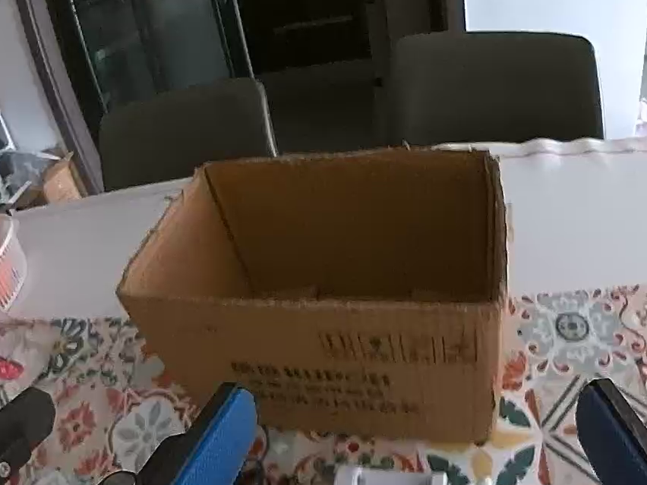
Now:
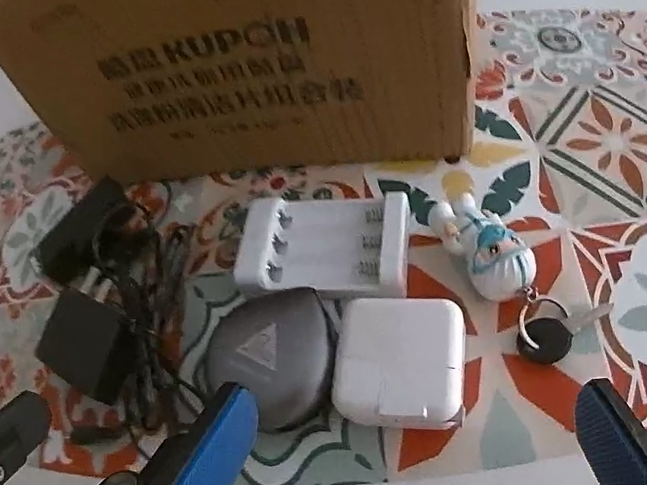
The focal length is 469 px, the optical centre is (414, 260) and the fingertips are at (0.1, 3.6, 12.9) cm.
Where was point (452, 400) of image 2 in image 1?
out of view
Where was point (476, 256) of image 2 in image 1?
out of view
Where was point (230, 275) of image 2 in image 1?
out of view
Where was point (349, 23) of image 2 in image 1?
[418, 382]
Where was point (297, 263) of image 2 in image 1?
out of view
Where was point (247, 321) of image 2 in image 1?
out of view
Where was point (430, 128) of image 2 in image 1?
[466, 430]
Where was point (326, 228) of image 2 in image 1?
out of view
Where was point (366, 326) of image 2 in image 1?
out of view
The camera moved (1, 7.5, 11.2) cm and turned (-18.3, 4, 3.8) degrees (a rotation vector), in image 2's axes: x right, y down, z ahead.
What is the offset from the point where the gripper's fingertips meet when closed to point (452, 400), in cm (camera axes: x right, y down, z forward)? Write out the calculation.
Same point in image 1: out of view, so can't triangulate
Estimated depth ≈ 15.0 cm
Right of the camera = (x − centre x) × depth / focal length = (452 − 414) × 15.0 / 469 = 1.2 cm
Down from the camera = (y − centre y) × depth / focal length = (400 − 260) × 15.0 / 469 = 4.5 cm
From the fingertips = (right, down, depth) − fingertips = (1.2, 4.5, 15.0) − (0.1, 3.6, 12.9) = (1.1, 0.9, 2.1) cm
Between the fingers? no
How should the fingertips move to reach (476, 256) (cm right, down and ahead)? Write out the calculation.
Same point in image 1: out of view, so can't triangulate
Estimated depth ≈ 18.2 cm
Right of the camera = (x − centre x) × depth / focal length = (476 − 414) × 18.2 / 469 = 2.4 cm
Down from the camera = (y − centre y) × depth / focal length = (256 − 260) × 18.2 / 469 = -0.2 cm
From the fingertips = (right, down, depth) − fingertips = (2.4, -0.2, 18.2) − (0.1, 3.6, 12.9) = (2.3, -3.8, 5.3) cm
Between the fingers? no
